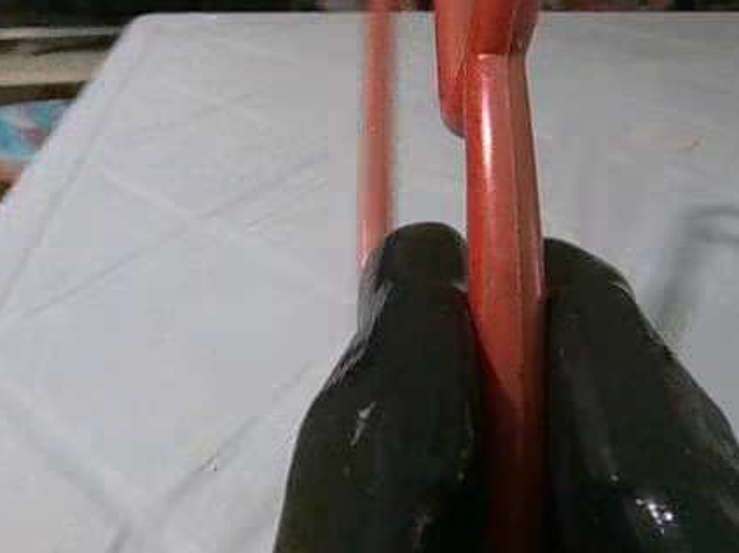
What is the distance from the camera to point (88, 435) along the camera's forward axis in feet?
0.854

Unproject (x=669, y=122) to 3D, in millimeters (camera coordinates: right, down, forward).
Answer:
(236, -120, 530)

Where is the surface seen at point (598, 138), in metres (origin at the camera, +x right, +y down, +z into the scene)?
(0.166, -0.100, 0.497)

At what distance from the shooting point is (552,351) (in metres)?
0.068

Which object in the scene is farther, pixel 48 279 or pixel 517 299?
pixel 48 279

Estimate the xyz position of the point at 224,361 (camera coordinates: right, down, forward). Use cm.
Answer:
(-5.6, 3.3, 29.3)

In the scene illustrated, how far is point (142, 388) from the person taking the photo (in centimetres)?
28.0

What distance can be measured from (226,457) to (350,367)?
0.642 ft

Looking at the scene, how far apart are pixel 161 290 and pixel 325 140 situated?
0.638ft

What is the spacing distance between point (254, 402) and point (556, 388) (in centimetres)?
22.0

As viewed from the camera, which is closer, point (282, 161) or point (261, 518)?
point (261, 518)

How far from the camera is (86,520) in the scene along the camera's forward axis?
23.0 cm

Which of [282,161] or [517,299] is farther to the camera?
[282,161]

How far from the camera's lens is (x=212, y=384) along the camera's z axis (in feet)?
0.924

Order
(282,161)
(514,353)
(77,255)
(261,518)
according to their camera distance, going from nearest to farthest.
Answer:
(514,353), (261,518), (77,255), (282,161)

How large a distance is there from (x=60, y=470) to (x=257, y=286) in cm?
11.9

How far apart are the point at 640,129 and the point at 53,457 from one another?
43.8 cm

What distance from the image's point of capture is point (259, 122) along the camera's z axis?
52.2 centimetres

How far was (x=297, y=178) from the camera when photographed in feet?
1.442

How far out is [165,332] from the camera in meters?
0.310

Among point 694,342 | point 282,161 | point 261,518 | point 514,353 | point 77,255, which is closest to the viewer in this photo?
point 514,353

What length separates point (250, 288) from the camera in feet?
1.110

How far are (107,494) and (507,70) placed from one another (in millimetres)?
204
